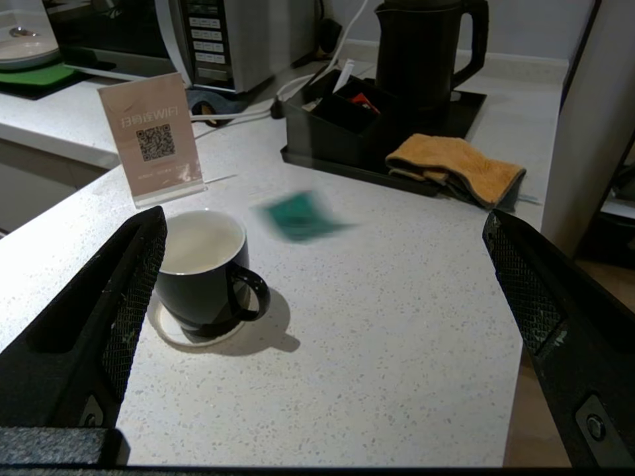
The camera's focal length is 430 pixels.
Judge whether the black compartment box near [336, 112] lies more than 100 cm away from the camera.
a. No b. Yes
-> a
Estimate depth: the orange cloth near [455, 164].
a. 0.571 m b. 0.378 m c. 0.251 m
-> a
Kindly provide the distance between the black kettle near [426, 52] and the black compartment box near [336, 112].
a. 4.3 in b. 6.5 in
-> b
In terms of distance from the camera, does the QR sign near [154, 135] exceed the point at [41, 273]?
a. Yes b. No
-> a
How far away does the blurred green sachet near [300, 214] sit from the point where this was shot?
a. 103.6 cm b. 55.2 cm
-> b
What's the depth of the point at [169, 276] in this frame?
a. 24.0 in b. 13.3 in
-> b
